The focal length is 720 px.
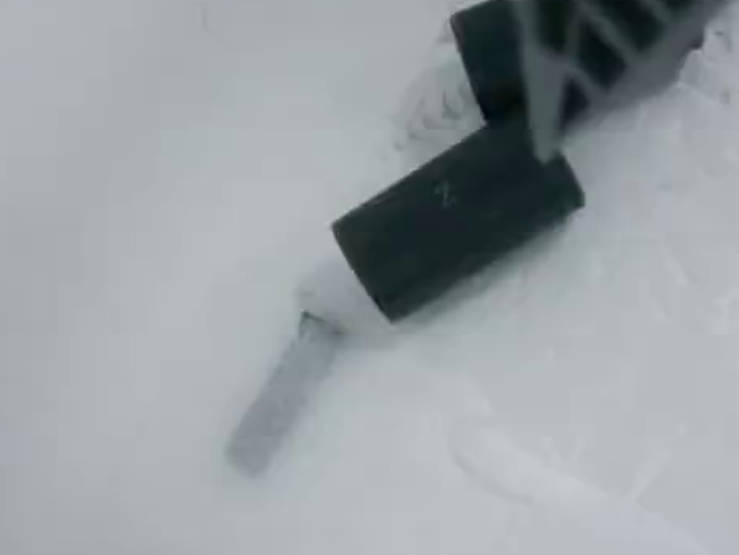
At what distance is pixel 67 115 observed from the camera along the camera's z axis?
0.572ft

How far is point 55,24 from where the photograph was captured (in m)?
0.173

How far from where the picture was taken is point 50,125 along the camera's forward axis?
175 millimetres

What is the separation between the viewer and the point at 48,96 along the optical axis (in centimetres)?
17.4

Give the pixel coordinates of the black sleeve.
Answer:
(453,219)
